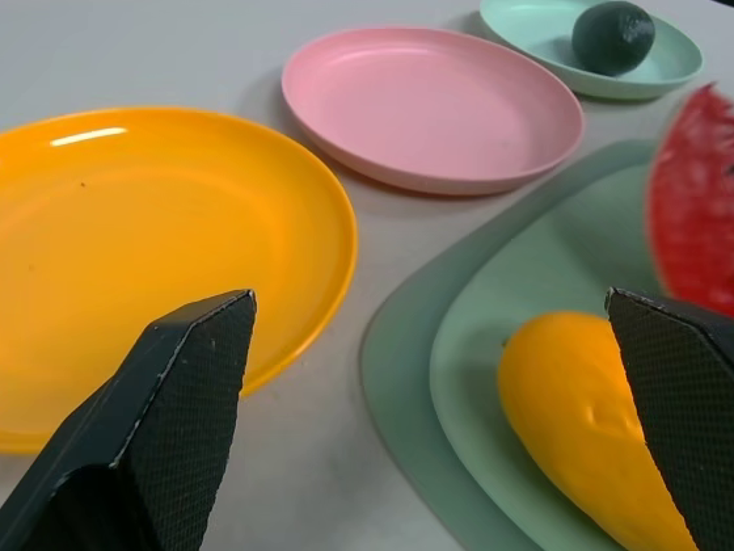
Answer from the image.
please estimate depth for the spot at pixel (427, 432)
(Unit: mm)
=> 181 millimeters
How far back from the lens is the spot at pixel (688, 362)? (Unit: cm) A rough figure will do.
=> 7 centimeters
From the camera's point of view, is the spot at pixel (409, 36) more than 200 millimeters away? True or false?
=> true
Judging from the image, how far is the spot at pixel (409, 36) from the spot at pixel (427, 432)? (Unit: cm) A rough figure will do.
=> 32 centimeters
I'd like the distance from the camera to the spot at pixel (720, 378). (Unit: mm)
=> 66 millimeters
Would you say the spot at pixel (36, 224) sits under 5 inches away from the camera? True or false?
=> false
